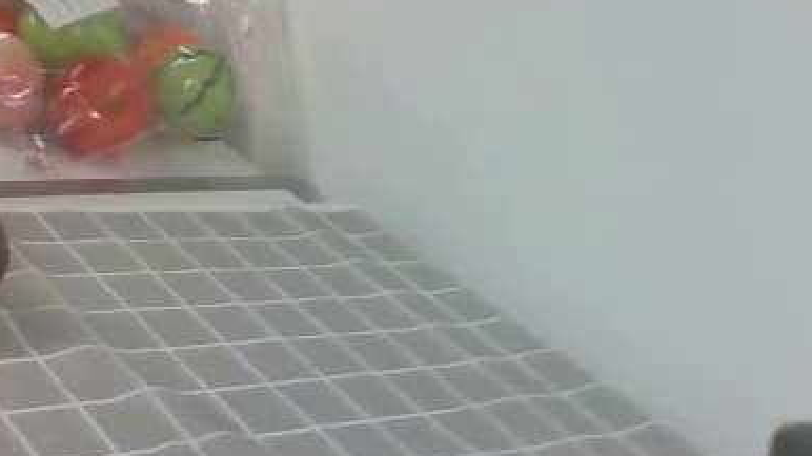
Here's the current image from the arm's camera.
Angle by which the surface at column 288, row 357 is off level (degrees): 0 degrees
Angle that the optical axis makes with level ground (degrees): 17 degrees
